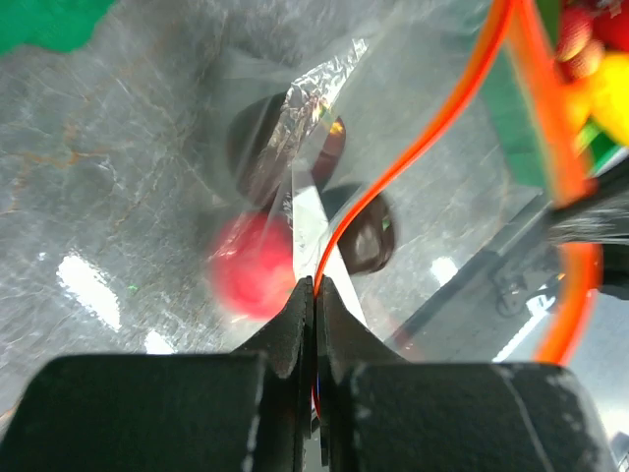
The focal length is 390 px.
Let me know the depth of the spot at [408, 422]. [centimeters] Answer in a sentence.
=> The camera is separated from the spot at [408, 422] by 3.1 cm.
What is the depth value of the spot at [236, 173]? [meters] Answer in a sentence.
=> From the viewpoint of this photo, the spot at [236, 173] is 0.310 m away.
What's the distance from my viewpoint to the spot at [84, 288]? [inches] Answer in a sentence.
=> The spot at [84, 288] is at a depth of 10.9 in.
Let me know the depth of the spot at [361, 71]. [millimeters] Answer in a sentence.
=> In this image, the depth of the spot at [361, 71] is roughly 343 mm.
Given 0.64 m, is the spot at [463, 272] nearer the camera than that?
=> yes
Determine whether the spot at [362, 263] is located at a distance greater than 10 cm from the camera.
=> yes
